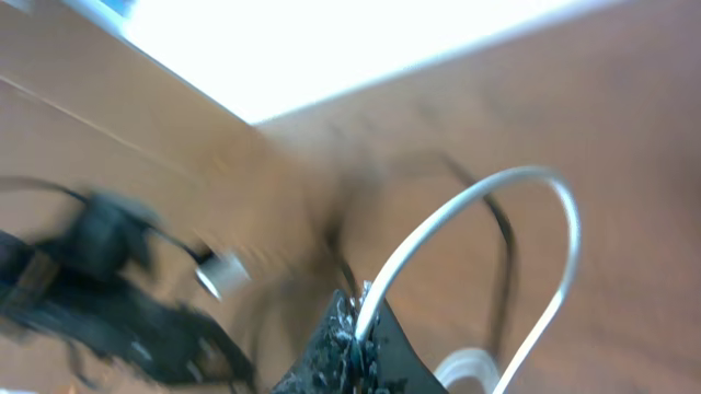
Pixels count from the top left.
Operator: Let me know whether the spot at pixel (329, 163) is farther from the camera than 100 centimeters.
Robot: no
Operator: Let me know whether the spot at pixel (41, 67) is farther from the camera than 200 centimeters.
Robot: no
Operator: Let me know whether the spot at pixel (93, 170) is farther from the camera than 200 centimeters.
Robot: no
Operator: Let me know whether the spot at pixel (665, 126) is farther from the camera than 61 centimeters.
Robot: no
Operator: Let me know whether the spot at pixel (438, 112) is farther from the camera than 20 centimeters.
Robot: yes
